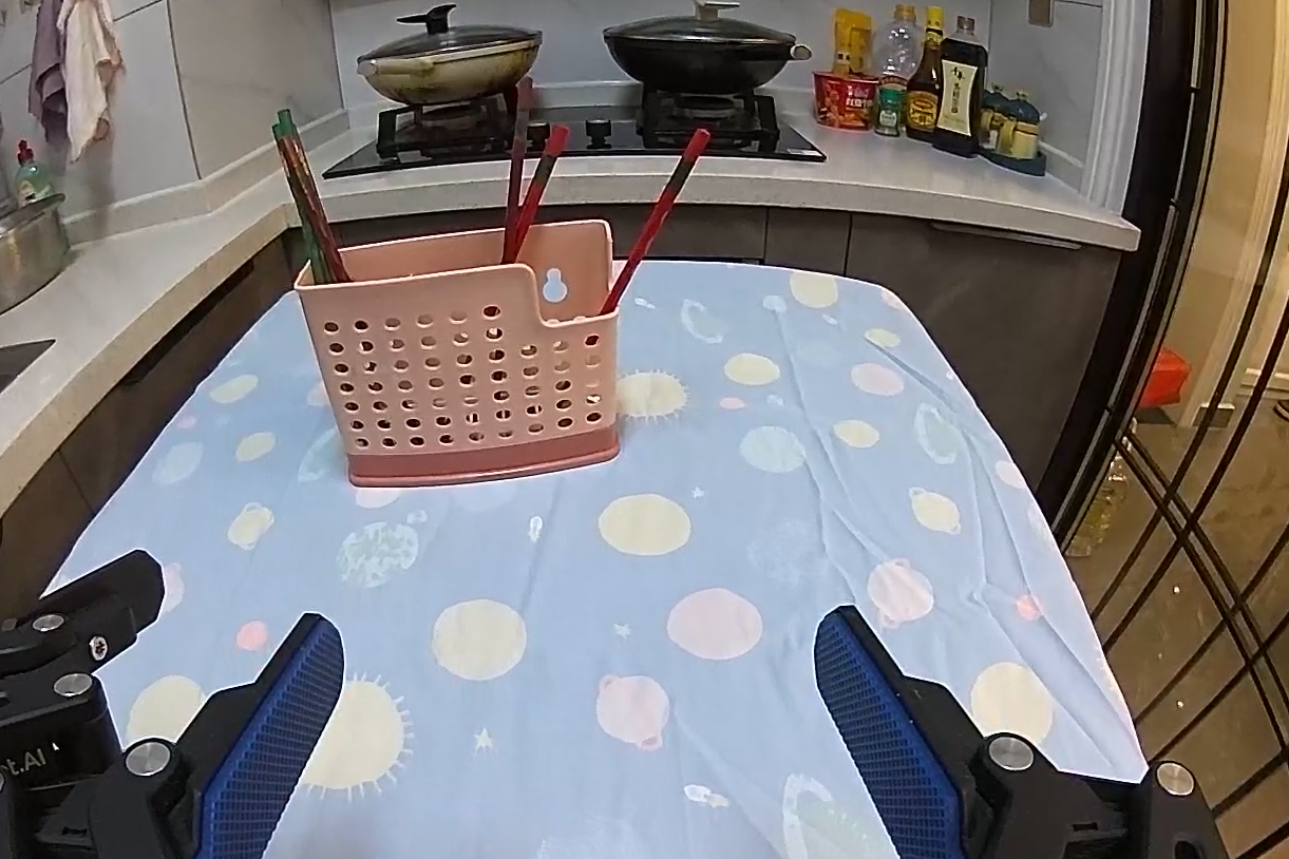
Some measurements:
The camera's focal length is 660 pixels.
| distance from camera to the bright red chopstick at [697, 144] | 33.9cm. |
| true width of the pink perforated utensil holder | 18.0cm. |
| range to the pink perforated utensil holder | 37.5cm. |
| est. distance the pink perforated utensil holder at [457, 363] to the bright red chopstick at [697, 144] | 18.8cm. |
